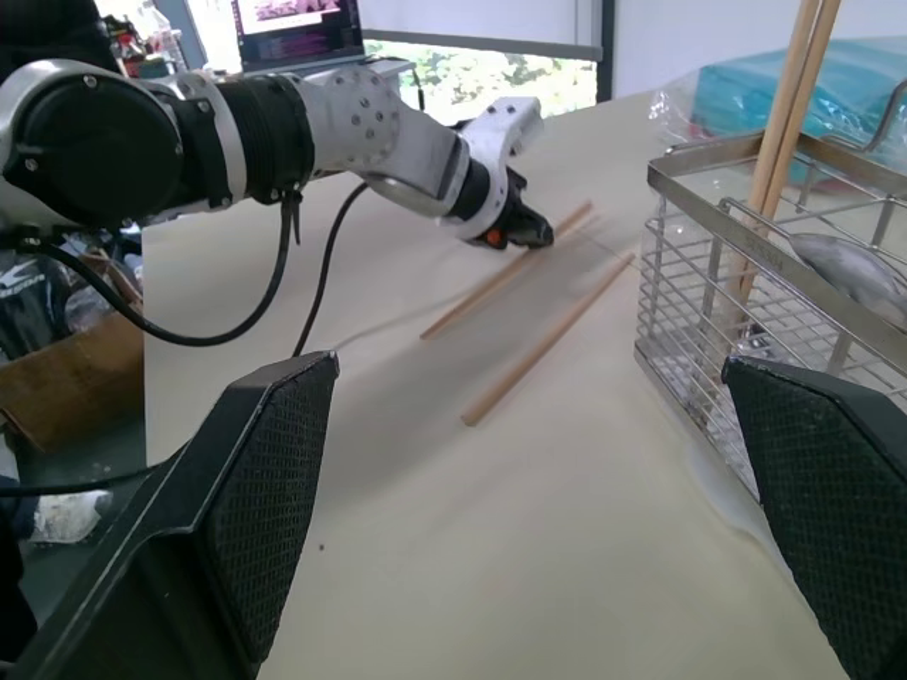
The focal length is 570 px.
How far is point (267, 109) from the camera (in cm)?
28.1
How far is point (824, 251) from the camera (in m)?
0.19
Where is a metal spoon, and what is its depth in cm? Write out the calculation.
Position in the image: (846, 271)
Opposite edges: (842, 293), (868, 251)
Size in pixels = √((868 − 842)² + (293 − 251)²) = 49 px
Actual size ≈ 1.6 cm
Depth = focal length × actual size / size in pixels = 570 × 1.6 / 49 = 18.6 cm
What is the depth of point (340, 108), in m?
0.31
